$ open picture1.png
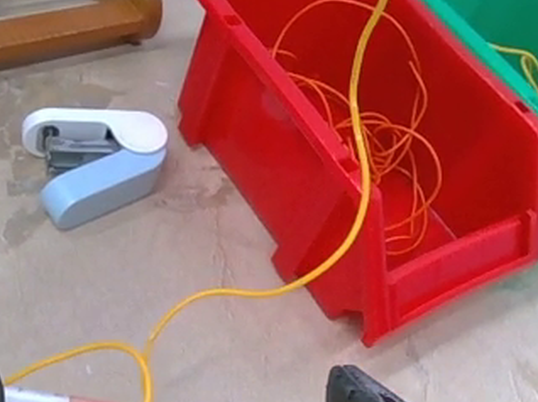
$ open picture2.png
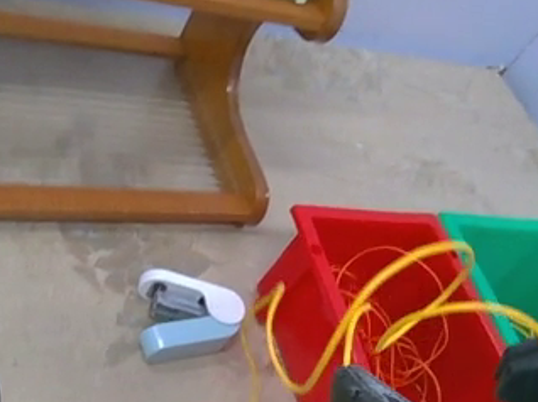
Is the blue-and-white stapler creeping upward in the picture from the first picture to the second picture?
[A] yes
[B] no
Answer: B
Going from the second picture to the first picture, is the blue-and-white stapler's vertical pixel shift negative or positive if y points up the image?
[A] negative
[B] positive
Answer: B
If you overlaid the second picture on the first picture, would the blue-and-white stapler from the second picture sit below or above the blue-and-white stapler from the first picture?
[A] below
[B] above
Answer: A
